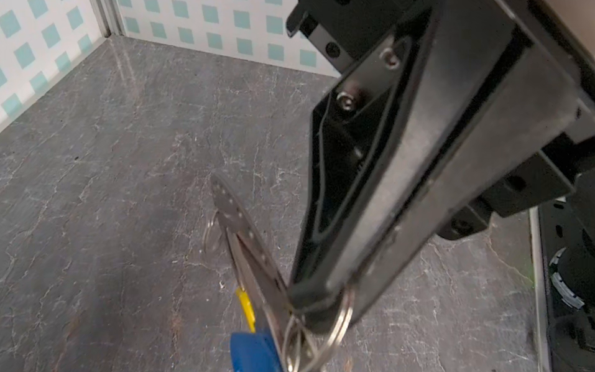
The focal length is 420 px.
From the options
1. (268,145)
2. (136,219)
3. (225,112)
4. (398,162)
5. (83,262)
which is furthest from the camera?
(225,112)

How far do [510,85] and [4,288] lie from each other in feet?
1.628

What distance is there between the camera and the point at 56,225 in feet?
1.563

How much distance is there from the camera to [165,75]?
66.8cm

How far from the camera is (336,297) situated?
0.280 ft

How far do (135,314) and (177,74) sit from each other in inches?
15.32

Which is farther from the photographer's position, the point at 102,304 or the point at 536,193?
the point at 102,304

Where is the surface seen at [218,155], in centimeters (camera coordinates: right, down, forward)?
(-10.6, -3.9, 55.0)

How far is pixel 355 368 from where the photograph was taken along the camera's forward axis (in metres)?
0.383

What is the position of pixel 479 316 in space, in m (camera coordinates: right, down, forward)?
(0.175, 0.118, 0.418)

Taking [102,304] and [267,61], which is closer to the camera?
[102,304]

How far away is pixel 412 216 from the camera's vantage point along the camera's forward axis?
3.51 inches

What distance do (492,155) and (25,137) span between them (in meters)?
0.641

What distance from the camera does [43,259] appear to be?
44.8 centimetres

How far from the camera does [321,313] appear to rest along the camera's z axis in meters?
0.089

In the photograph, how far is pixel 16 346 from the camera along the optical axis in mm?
388

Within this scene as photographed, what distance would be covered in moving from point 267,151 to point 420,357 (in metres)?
0.295
